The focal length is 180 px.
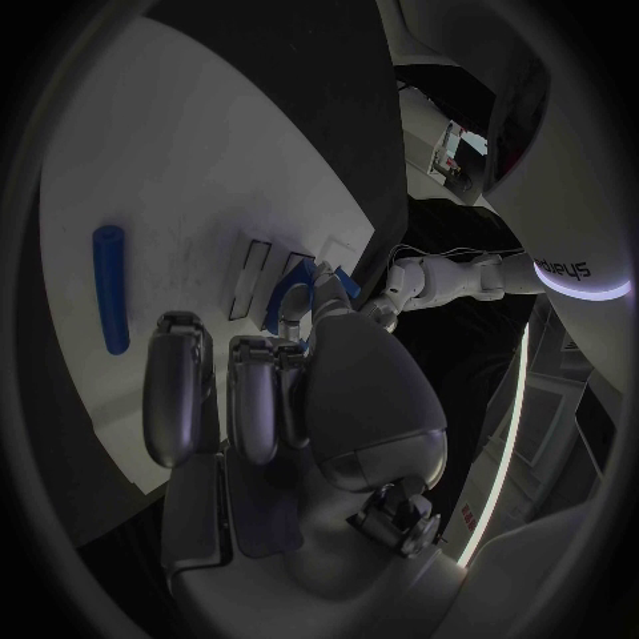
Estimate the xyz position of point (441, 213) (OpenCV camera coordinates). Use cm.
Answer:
(94.6, -63.2, 106.3)

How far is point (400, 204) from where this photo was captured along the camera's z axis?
377mm

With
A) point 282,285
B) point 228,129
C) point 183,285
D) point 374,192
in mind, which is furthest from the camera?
point 374,192

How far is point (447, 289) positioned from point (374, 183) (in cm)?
36.7

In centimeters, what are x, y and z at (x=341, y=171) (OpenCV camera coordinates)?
(2.6, -11.6, 15.3)

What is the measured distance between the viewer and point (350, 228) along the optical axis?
0.24 meters

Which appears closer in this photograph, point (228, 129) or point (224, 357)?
point (228, 129)

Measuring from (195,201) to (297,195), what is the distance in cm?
8.0

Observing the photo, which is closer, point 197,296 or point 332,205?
point 197,296

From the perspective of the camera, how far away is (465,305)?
100.0 centimetres

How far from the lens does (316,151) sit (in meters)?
0.12

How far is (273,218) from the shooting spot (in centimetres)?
12.5

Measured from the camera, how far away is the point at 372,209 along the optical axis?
10.38 inches

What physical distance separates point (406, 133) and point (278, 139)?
1620 mm

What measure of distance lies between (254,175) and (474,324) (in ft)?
4.78

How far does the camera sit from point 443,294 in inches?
16.70

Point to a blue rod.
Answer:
(111, 285)

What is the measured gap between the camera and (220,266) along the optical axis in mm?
109
